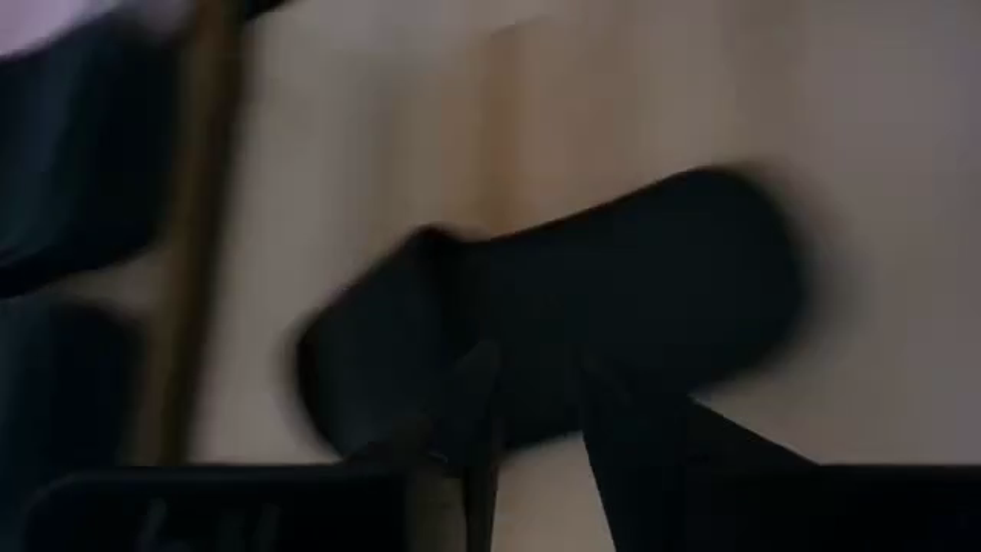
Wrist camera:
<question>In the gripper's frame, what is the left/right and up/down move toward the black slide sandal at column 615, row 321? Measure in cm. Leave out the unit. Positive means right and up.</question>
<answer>4.2, -3.5</answer>
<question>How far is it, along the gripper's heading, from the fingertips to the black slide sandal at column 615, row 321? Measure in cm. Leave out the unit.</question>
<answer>10.0</answer>
